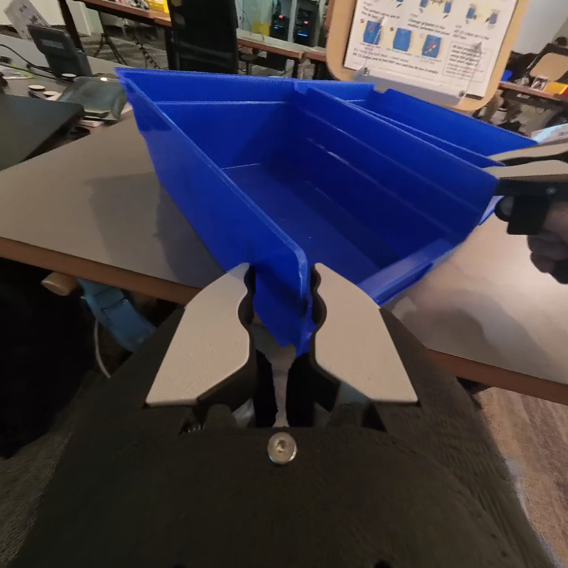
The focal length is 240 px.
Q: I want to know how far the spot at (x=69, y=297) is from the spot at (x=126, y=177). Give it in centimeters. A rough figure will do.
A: 50cm
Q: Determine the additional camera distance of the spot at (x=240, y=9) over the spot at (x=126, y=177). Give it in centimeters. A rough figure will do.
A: 416cm
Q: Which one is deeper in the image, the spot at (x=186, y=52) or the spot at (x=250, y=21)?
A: the spot at (x=250, y=21)
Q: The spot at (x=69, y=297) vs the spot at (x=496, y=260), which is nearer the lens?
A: the spot at (x=496, y=260)
